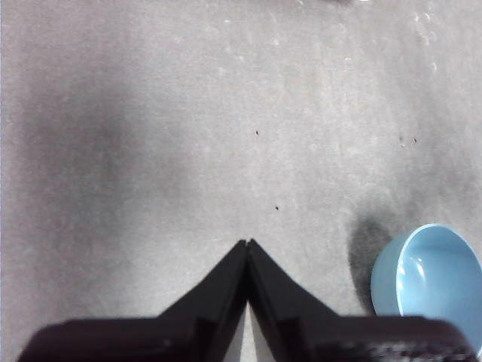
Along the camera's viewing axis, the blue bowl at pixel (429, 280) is thirty-five centimetres out.
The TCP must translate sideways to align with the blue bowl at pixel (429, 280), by nineteen centimetres to the right.
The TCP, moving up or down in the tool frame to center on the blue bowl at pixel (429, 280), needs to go fifteen centimetres down.
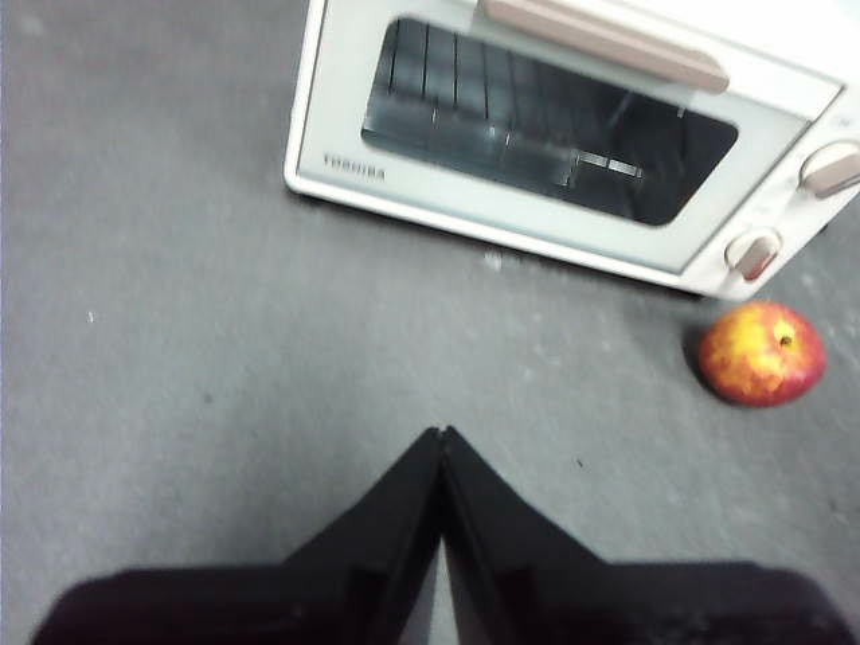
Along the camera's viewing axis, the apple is forty-one centimetres out.
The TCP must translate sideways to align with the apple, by twenty-two centimetres to the right.
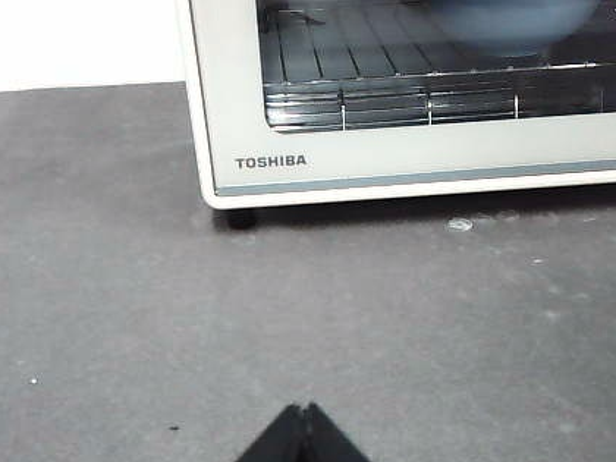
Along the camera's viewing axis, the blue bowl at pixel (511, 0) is thirty-five centimetres out.
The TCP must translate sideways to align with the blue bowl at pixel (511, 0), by eleven centimetres to the right.
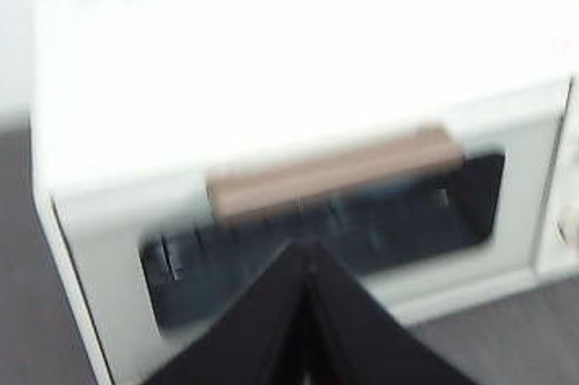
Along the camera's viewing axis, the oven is thirty-nine centimetres out.
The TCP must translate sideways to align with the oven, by two centimetres to the right.
